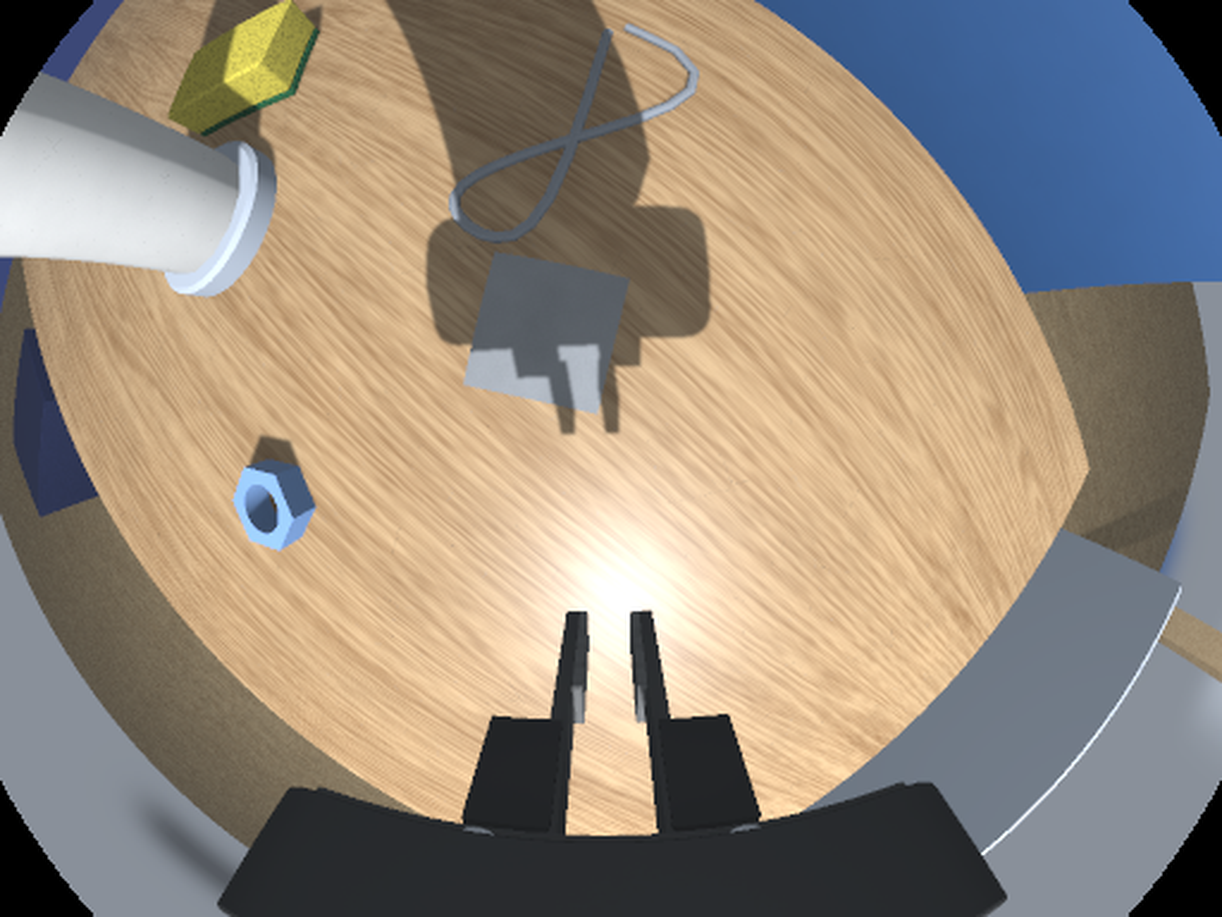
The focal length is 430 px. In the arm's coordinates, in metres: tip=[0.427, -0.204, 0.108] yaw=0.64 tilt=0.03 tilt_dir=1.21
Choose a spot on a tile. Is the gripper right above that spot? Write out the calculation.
Tile: pixel (545, 330)
Spot straight below the gripper: (604, 530)
Gap right in the picture ≈ -0.022 m
Gap up in the picture ≈ 0.085 m
Picture right, in the arm's axes = (cos(yaw), sin(yaw)) = (cos(0.64), sin(0.64)) = (0.802, 0.597)
Picture up, in the arm's axes = (-sin(yaw), cos(yaw)) = (-0.597, 0.802)
Move = gap right * picture right + gap up * picture up = -0.022 * (0.802, 0.597) + 0.085 * (-0.597, 0.802) = (-0.068, 0.055) m
Target = tip + move = (0.427, -0.204) + (-0.068, 0.055) = (0.359, -0.149) m
Distance to move = sqrt((-0.068)^2 + 0.055^2) = 0.087 m
Lined up (within 0.02 m)? 0.087 >= 0.02, so no
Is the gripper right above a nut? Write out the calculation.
Nut: pixel (261, 507)
Spot straight below the gripper: (604, 530)
Gap right in the picture ≈ -0.179 m
Gap up in the picture ≈ 0.011 m
Picture right, in the arm's axes = (cos(yaw), sin(yaw)) = (cos(0.64), sin(0.64)) = (0.802, 0.597)
Picture up, in the arm's axes = (-sin(yaw), cos(yaw)) = (-0.597, 0.802)
Move = gap right * picture right + gap up * picture up = -0.179 * (0.802, 0.597) + 0.011 * (-0.597, 0.802) = (-0.150, -0.098) m
Target = tip + move = (0.427, -0.204) + (-0.150, -0.098) = (0.277, -0.302) m
Distance to move = sqrt((-0.150)^2 + (-0.098)^2) = 0.179 m
Lined up (within 0.02 m)? 0.179 >= 0.02, so no
